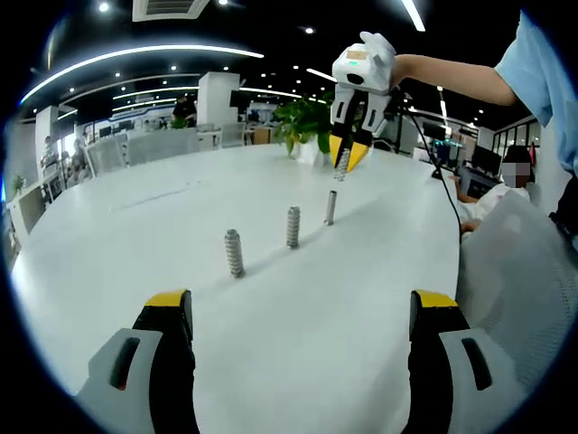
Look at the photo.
Would the spot at pixel (213, 234) be more than 400 millimetres from the camera in this shot? no
I want to know how far the spot at pixel (208, 86) is from the camera. Give it in mm. Roughly is fine. approximately 3981 millimetres
Tell me: the spot at pixel (335, 208) or the spot at pixel (379, 118), which is nearer the camera? the spot at pixel (379, 118)
The spot at pixel (376, 241) — depth? Give it in mm. Roughly is fine. approximately 286 millimetres
